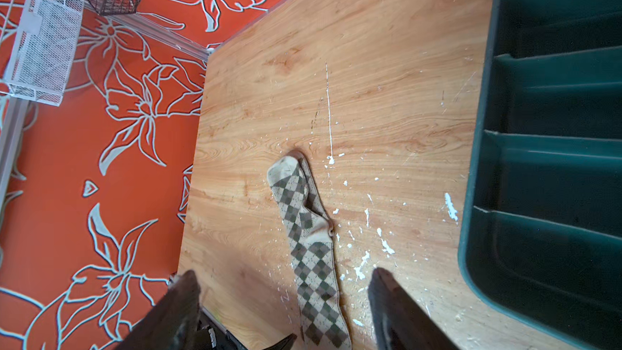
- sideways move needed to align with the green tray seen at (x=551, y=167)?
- 243 millimeters right
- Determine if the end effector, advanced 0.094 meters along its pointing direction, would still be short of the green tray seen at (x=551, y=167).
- Yes
